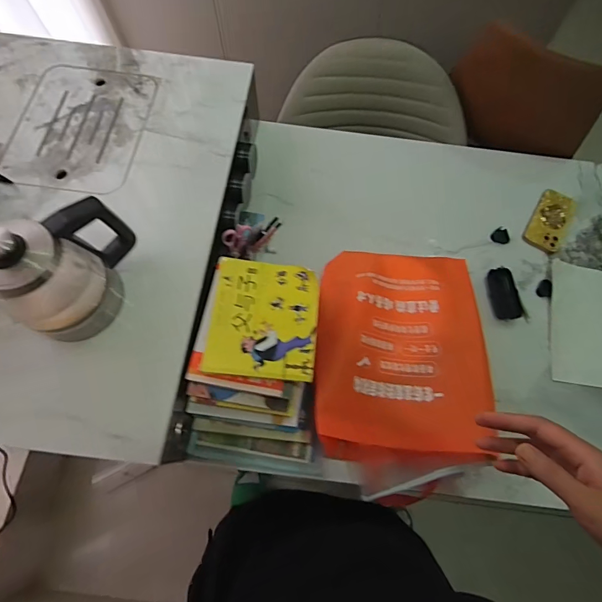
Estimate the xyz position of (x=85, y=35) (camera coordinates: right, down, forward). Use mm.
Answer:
(-685, -847, 1267)

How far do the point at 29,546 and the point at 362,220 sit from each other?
4.417 ft

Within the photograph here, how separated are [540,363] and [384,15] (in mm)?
1090

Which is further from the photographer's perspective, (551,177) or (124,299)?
(551,177)

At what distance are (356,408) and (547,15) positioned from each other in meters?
1.248

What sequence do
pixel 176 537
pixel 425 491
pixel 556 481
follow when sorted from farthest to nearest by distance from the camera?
1. pixel 176 537
2. pixel 425 491
3. pixel 556 481

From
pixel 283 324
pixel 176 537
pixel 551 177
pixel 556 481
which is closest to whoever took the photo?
pixel 556 481

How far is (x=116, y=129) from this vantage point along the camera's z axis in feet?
2.535

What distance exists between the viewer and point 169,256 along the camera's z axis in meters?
0.691

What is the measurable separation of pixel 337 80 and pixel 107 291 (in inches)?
29.67

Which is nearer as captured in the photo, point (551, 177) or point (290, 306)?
point (290, 306)

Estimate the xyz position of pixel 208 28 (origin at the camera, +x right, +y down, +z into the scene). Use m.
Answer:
(-0.309, -0.925, 1.330)

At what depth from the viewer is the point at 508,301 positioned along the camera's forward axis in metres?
0.806

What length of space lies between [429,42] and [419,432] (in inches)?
42.70

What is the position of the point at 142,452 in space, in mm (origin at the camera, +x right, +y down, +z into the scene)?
(-225, 217, 559)

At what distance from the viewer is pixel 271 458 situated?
0.697 meters

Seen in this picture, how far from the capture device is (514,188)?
0.871 metres

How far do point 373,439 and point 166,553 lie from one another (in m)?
1.136

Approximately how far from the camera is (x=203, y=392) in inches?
24.81

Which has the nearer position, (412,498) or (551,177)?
(412,498)

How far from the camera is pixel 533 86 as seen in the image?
97.4cm

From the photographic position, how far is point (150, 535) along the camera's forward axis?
4.396ft

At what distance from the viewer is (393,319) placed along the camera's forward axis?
72.1 centimetres
